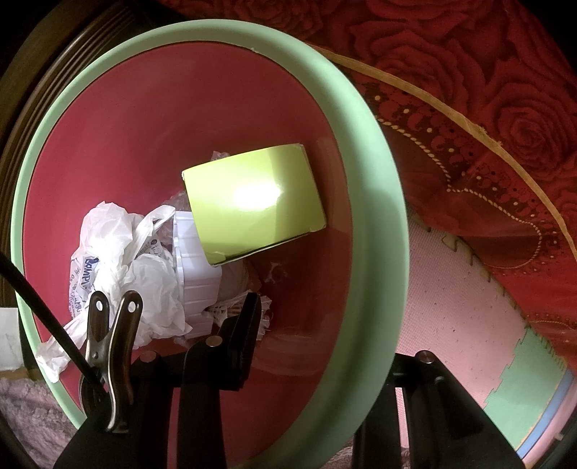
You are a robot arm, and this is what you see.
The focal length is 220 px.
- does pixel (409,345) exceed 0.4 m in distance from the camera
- no
